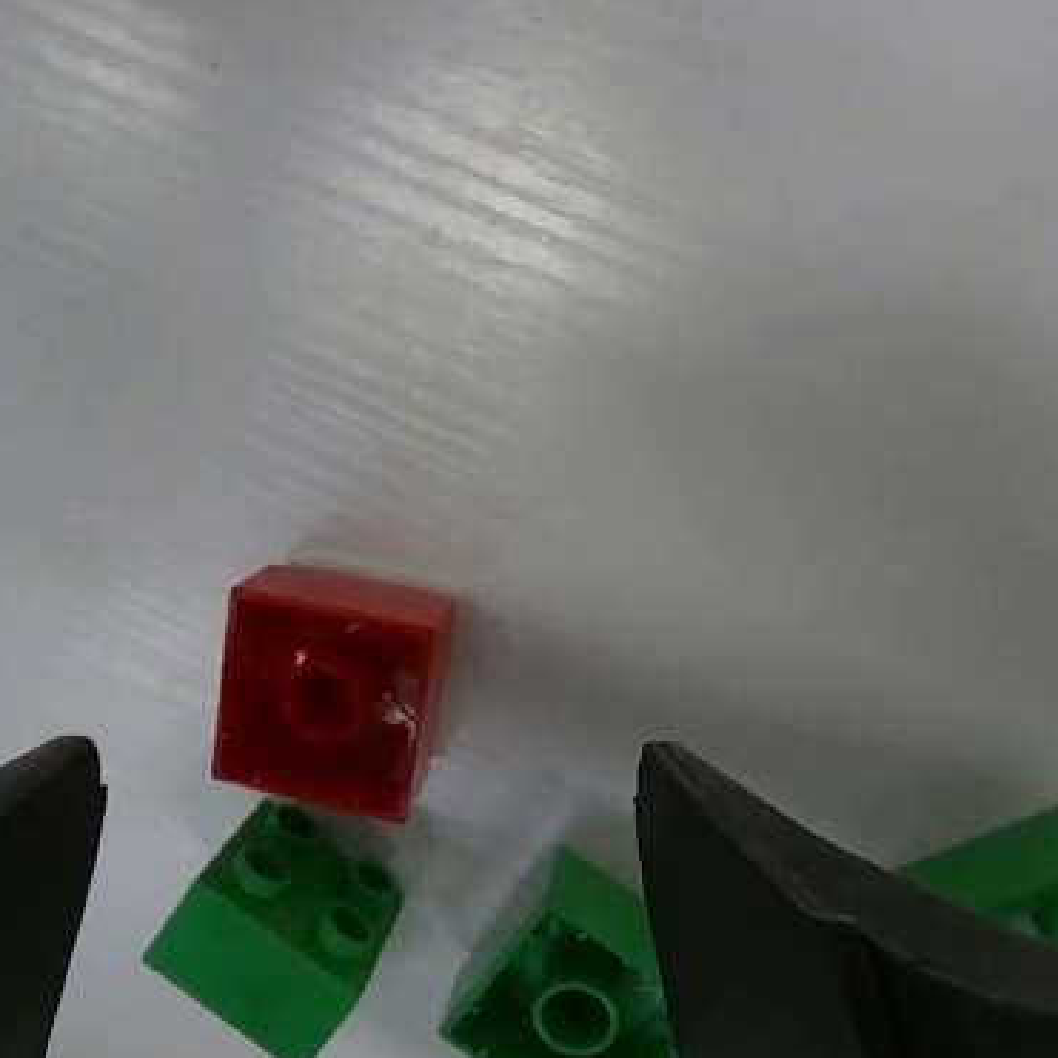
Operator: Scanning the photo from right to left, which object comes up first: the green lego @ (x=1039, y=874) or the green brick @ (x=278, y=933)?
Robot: The green lego
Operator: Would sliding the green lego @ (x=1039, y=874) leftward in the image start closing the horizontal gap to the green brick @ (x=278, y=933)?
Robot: Yes
